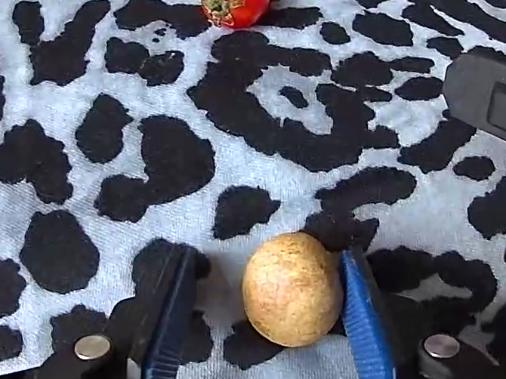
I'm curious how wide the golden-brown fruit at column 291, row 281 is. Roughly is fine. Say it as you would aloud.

Twenty-four millimetres

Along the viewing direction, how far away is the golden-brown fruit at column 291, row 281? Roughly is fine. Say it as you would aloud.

One hundred six millimetres

